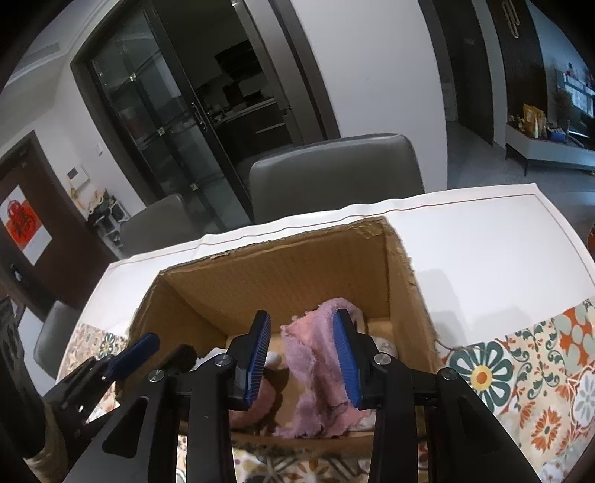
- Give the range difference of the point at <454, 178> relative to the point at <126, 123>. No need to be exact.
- 375mm
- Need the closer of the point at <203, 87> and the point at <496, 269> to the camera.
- The point at <496, 269>
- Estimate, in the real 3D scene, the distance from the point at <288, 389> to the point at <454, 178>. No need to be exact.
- 1936mm
